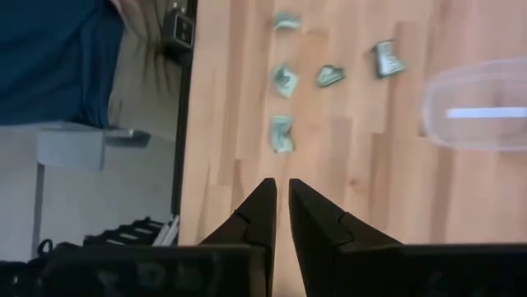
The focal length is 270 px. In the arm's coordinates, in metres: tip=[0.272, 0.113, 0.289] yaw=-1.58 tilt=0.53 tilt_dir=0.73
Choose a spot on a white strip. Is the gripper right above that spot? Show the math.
White strip: pixel (487, 112)
Going straight down, the gripper lands at: (347, 163)
Offset right in the image: about 0.173 m
Offset up in the image: about 0.068 m
Image right, in the arm's axes = (cos(yaw), sin(yaw)) = (cos(-1.58), sin(-1.58)) = (-0.009, -1.000)
Image up, in the arm's axes = (-sin(yaw), cos(yaw)) = (1.000, -0.009)
Move = offset right * image right + offset up * image up = 0.173 * (-0.009, -1.000) + 0.068 * (1.000, -0.009) = (0.066, -0.174) m
Target = tip + move = (0.272, 0.113) + (0.066, -0.174) = (0.338, -0.061) m
Distance to move = sqrt(0.066^2 + (-0.174)^2) = 0.186 m
Lined up (within 0.02 m)? 0.186 >= 0.02, so no
